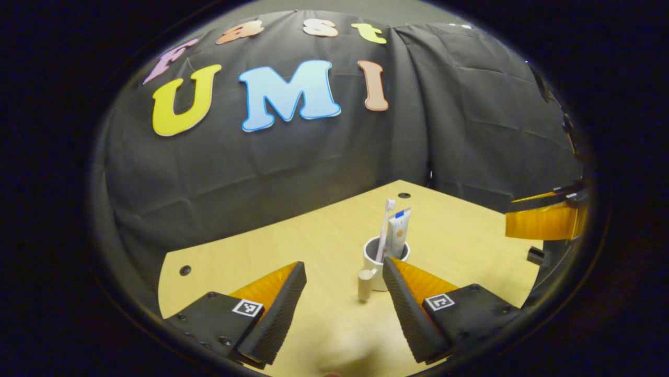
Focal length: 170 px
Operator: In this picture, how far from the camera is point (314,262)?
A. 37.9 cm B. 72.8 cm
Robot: A
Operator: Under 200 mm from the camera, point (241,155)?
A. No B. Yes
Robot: A
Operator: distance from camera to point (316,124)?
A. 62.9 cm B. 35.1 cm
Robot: A
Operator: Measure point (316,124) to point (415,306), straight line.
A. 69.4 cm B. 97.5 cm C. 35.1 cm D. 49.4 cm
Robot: A
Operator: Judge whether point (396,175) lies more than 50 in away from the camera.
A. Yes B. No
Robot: B
